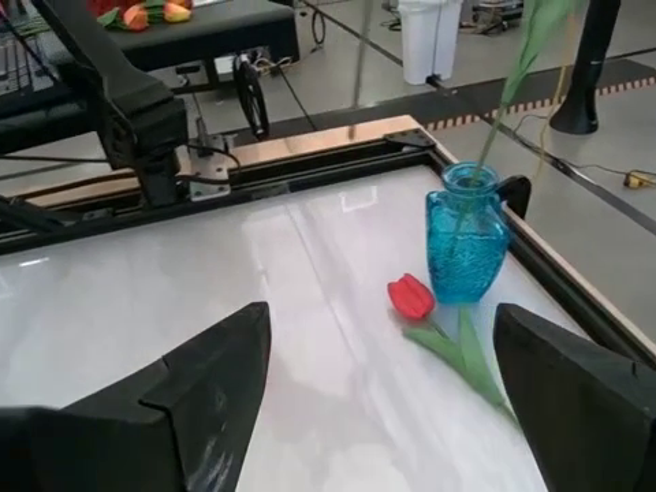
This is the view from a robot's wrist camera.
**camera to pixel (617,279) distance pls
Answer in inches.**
Roughly 61.9 inches from the viewpoint.

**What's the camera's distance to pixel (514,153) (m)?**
Depth: 2.386 meters.

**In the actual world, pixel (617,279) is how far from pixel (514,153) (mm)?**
Just about 1026 millimeters.

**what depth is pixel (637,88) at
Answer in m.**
About 2.872 meters from the camera.

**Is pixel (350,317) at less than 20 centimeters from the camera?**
No

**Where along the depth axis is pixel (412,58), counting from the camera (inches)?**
Its depth is about 127.3 inches.

